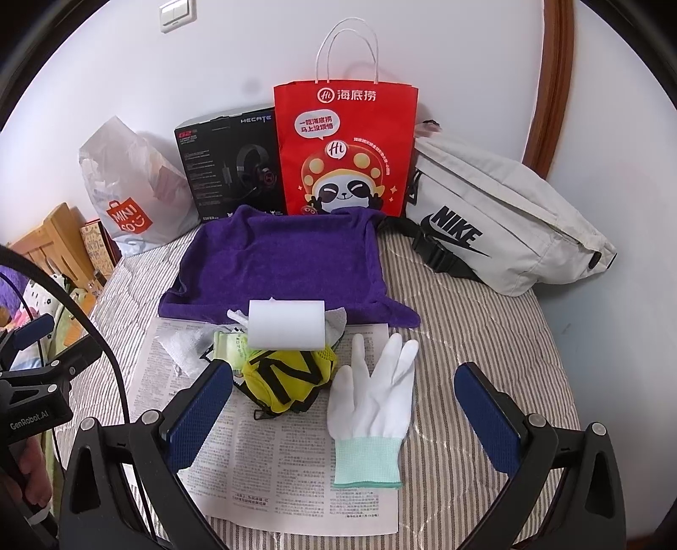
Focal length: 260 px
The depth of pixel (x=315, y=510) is 7.8 inches.
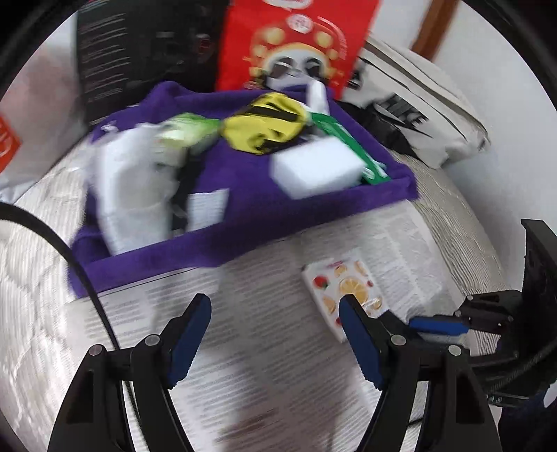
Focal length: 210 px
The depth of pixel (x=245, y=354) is 5.0 inches.
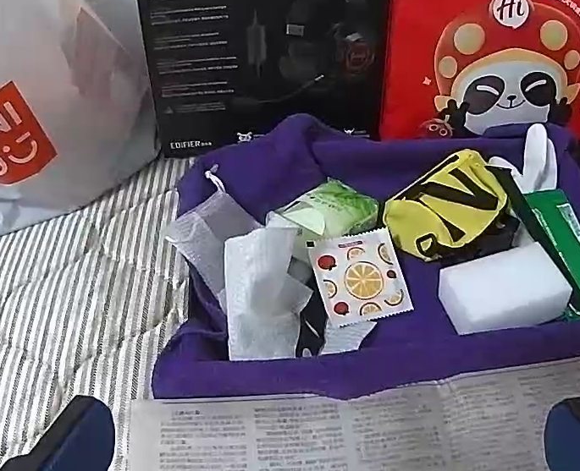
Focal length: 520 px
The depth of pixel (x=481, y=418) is 11.5 inches.
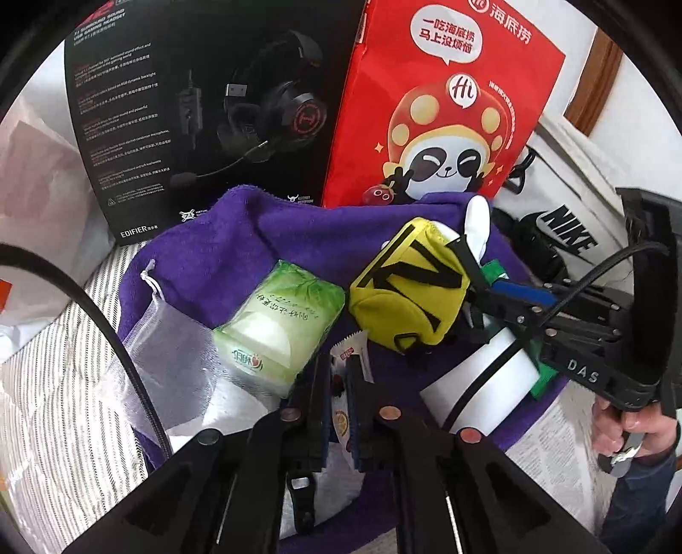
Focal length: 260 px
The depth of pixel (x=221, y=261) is 6.4 inches.
